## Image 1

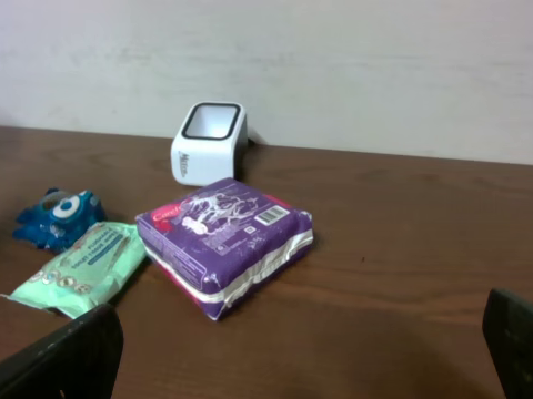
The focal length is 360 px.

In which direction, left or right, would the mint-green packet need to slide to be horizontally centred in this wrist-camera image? right
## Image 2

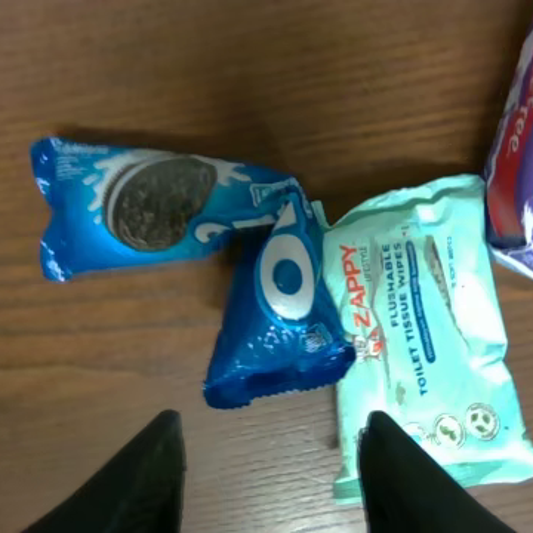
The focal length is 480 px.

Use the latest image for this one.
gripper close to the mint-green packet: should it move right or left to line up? right
